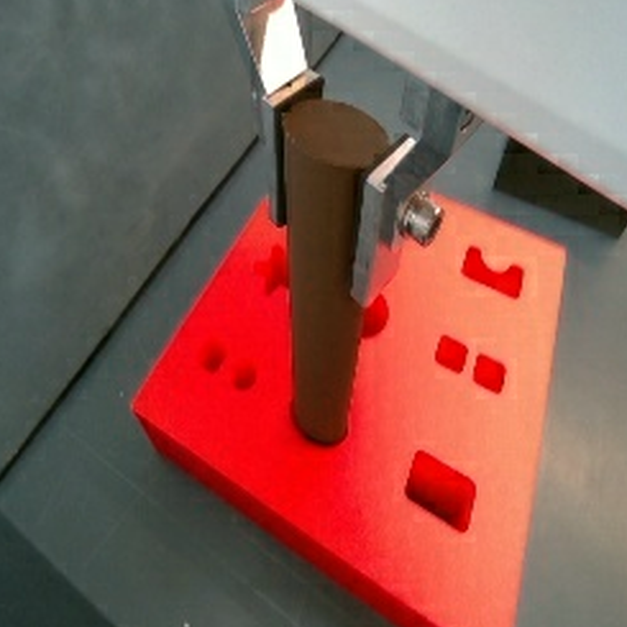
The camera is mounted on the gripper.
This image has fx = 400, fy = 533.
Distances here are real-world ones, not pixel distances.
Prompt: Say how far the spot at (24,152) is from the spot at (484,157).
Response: 42.6 cm

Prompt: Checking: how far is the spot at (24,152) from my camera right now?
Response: 29.1 cm

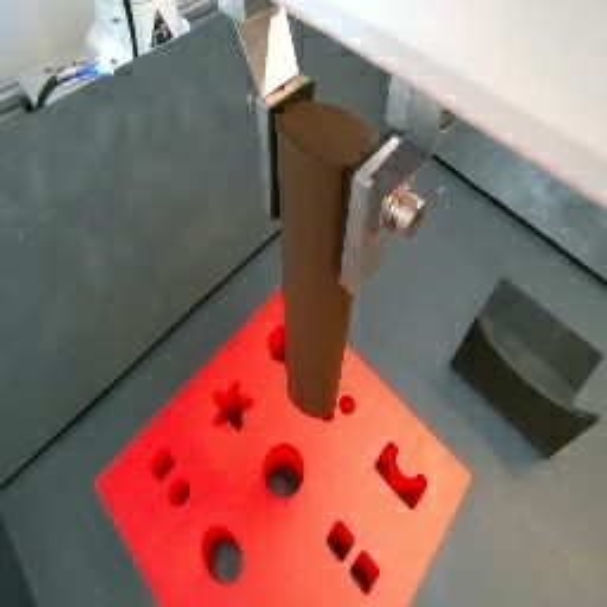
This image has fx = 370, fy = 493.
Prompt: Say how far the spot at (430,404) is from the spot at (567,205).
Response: 28.4 cm

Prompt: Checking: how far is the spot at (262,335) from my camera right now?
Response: 37.3 cm

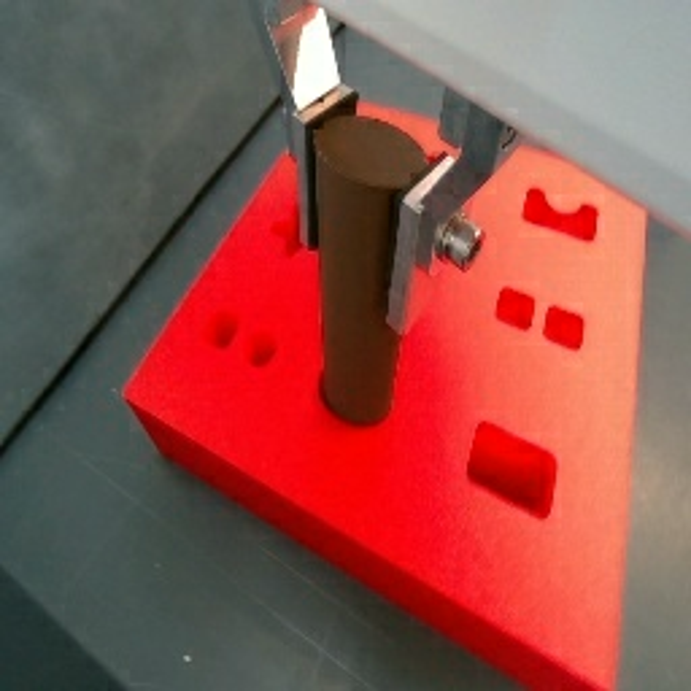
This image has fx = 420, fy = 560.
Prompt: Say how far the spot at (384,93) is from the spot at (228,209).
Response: 18.5 cm

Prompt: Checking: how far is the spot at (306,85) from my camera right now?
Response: 12.7 cm

